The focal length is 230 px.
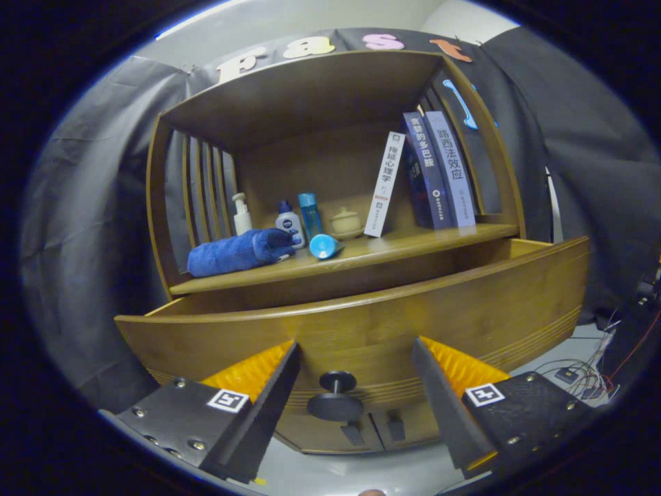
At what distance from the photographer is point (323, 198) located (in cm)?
60.7

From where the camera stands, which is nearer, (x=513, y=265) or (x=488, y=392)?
(x=488, y=392)

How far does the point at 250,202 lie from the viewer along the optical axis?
622 mm

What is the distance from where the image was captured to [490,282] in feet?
0.44

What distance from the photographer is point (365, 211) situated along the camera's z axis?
1.978 feet

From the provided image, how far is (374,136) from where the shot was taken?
575mm

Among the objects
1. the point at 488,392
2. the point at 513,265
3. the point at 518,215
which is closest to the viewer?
the point at 488,392

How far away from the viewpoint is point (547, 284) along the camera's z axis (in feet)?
0.42

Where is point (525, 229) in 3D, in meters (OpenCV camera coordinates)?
(0.261, -0.033, 0.221)

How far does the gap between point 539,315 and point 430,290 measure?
5.16 inches

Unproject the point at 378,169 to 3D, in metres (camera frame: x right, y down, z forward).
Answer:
(0.128, -0.252, 0.586)

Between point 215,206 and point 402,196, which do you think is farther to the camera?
point 402,196

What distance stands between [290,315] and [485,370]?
0.13 metres

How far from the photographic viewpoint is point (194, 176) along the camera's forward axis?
0.42 meters

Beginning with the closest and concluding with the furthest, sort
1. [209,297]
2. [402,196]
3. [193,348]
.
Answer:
[193,348] → [209,297] → [402,196]

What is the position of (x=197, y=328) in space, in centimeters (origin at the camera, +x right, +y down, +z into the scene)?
(-11.8, 7.7, 16.0)

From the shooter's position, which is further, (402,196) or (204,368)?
(402,196)

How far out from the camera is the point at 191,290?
28.6 cm

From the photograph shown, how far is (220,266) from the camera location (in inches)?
13.19

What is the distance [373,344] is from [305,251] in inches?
12.46

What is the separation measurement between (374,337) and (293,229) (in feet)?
1.45

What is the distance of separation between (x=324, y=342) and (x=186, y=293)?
0.26 m

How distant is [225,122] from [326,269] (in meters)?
0.46
